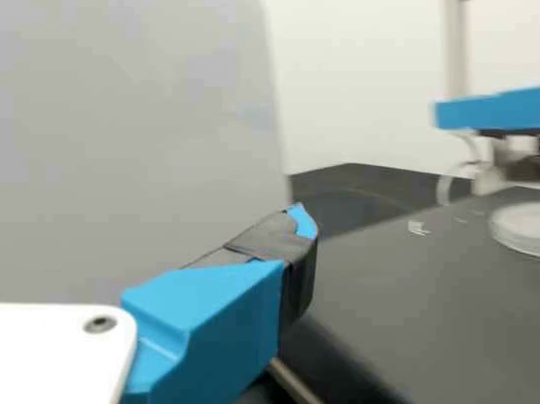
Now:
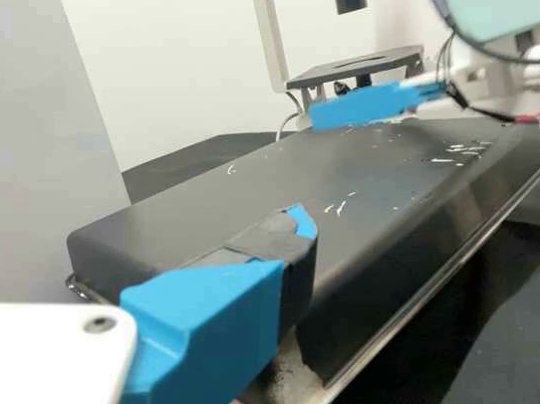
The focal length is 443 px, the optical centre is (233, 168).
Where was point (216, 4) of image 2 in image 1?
[374, 27]
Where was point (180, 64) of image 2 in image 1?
[322, 84]
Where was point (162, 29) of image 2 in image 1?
[311, 47]
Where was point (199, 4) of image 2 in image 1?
[355, 25]
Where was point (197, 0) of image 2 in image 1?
[353, 21]
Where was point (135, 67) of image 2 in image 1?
[277, 82]
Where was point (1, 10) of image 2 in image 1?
[210, 25]
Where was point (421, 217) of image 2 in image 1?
out of view
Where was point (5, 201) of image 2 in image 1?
[179, 221]
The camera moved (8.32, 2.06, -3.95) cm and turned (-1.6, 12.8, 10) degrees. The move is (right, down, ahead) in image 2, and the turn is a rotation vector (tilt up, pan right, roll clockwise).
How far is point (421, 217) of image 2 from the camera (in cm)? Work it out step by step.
Same point in image 1: out of view, so can't triangulate
Depth by eye: about 27.3 cm
